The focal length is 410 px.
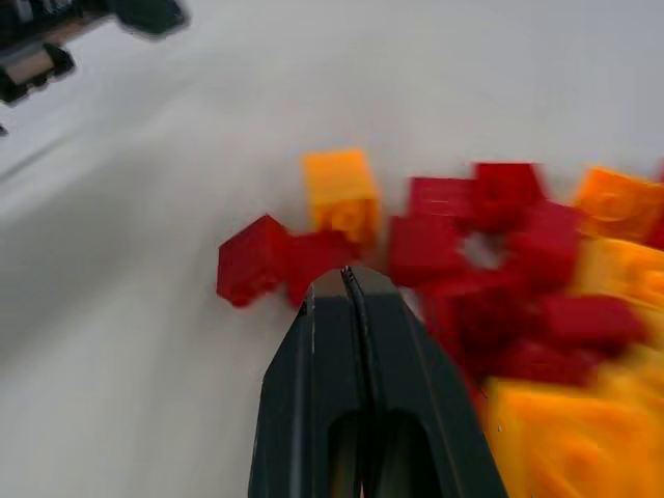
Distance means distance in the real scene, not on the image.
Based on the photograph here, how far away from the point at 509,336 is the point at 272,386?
0.345ft

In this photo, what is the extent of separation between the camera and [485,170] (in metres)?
0.20

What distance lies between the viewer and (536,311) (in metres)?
0.14

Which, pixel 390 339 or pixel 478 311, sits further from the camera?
pixel 478 311

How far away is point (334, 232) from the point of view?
179mm

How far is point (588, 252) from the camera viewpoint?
0.16m

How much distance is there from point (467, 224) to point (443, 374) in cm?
13.2

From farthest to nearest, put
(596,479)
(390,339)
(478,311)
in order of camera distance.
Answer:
(478,311) → (596,479) → (390,339)

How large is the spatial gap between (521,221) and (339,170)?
8.4 centimetres

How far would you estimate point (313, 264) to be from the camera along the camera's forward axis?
167 mm

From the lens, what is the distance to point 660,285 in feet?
0.47

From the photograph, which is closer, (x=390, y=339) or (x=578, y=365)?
(x=390, y=339)

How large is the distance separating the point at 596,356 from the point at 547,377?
0.061 ft

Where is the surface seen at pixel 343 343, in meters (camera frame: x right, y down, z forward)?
(0.003, 0.015, 0.065)

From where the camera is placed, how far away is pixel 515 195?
183 millimetres

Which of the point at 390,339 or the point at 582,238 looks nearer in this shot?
the point at 390,339

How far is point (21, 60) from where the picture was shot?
0.547 ft

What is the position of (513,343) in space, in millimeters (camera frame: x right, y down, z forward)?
(63, 32, 137)

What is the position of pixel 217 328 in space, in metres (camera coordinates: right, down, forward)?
(-0.047, 0.035, 0.177)

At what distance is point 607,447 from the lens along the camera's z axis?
0.309 ft

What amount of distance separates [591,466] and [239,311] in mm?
136

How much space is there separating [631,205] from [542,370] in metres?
0.10

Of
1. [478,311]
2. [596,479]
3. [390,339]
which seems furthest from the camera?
[478,311]
